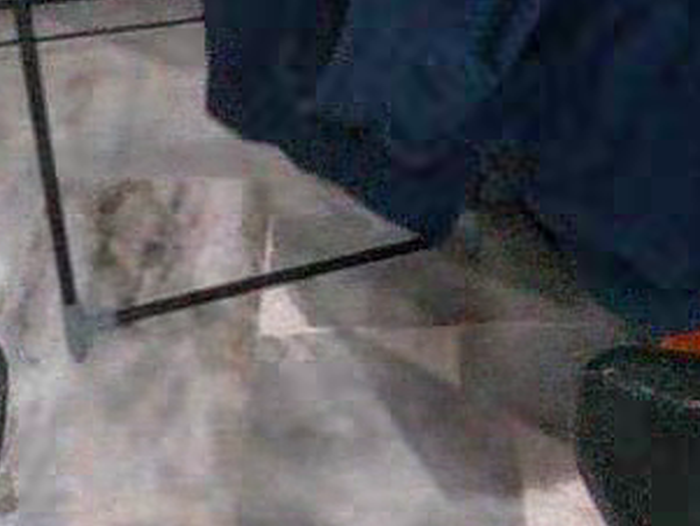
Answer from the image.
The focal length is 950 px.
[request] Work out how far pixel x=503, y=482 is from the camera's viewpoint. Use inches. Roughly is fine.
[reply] 39 inches
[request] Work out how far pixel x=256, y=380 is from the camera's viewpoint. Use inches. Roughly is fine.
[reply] 40 inches
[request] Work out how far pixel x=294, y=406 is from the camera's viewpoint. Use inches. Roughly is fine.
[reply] 40 inches
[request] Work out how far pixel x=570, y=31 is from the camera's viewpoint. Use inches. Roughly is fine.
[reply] 18 inches
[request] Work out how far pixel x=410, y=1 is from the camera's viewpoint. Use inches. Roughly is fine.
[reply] 18 inches
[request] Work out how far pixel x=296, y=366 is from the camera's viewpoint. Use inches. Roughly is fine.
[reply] 41 inches
